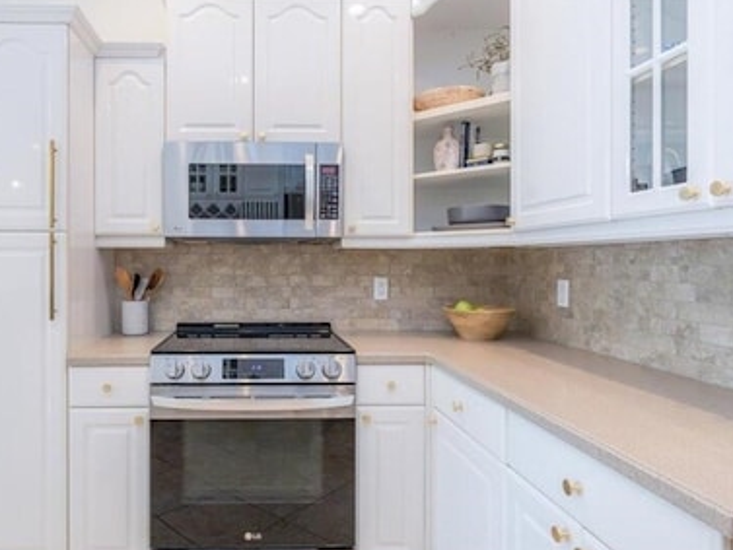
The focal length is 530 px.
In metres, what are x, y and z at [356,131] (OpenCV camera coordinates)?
(-0.06, -0.63, 2.36)

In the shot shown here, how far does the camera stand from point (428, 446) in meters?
2.13

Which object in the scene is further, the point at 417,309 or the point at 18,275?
the point at 417,309

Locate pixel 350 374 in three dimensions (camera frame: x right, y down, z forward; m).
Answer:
(-0.07, 0.37, 2.05)

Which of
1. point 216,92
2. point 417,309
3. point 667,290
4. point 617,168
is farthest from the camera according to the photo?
point 417,309

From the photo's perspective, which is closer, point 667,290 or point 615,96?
point 615,96

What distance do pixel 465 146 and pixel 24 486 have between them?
2.28 m

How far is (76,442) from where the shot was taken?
188 cm

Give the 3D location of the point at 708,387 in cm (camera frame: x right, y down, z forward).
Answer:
(90, 31, 167)

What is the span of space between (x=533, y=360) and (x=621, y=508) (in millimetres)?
958

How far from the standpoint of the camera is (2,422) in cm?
180

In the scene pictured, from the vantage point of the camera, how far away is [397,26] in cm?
237

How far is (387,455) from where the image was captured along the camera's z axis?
2.12m

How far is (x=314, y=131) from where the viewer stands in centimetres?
231

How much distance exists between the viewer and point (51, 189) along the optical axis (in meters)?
1.81

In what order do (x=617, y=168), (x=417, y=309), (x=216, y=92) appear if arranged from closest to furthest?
(x=617, y=168), (x=216, y=92), (x=417, y=309)

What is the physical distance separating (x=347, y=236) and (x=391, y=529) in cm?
119

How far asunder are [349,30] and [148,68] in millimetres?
891

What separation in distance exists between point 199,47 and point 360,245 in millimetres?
1105

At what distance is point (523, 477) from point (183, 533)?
1248mm

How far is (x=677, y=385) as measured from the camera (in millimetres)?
1672

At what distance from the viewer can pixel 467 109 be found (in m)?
2.34
